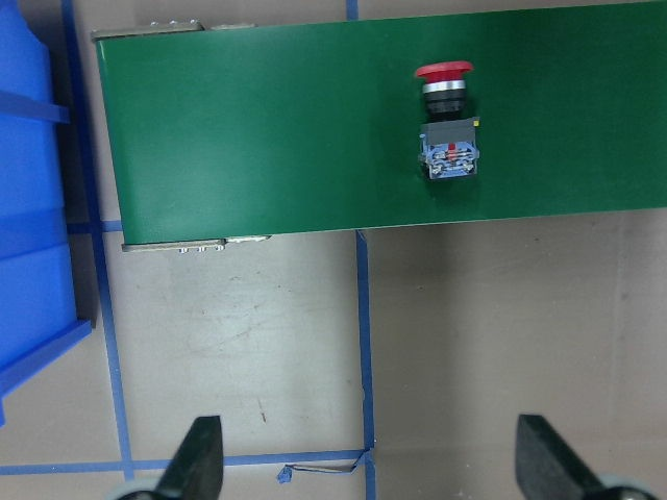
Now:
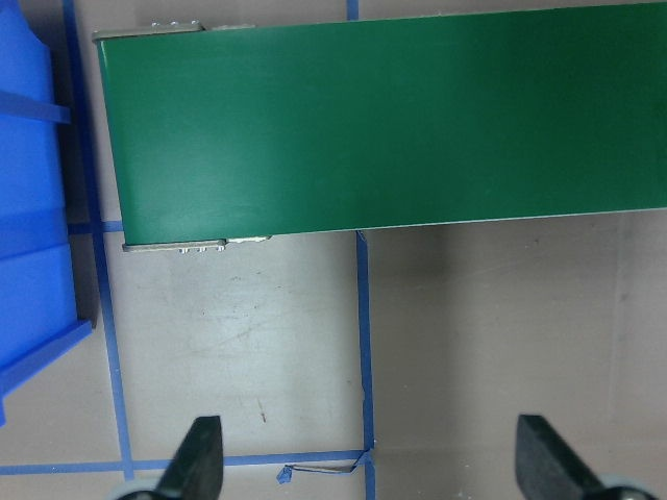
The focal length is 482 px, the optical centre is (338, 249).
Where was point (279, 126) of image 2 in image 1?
[279, 126]
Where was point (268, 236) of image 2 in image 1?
[267, 236]
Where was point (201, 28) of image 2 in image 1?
[200, 27]
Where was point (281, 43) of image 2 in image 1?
[280, 42]
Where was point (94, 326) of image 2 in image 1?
[94, 326]
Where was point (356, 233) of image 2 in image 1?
[356, 233]
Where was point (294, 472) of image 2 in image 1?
[294, 472]
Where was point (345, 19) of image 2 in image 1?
[345, 18]
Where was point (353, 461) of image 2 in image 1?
[354, 461]
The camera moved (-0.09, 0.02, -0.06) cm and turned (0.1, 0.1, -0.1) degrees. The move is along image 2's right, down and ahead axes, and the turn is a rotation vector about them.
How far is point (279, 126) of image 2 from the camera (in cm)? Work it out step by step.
Same point in image 1: (279, 126)
Lens distortion: small
Without the rotation = (279, 126) rotated by (-0.1, -0.1, 0.1) degrees = (278, 127)
Parallax in x = 278 - 279 = -1 px, too small to triangulate
Depth by eye ≈ 35.4 cm
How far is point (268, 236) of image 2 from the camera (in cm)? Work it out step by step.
Same point in image 1: (267, 236)
Lens distortion: small
Without the rotation = (267, 236) rotated by (-0.1, -0.1, 0.1) degrees = (266, 237)
Parallax in x = 266 - 268 = -2 px, too small to triangulate
Depth by eye ≈ 36.8 cm
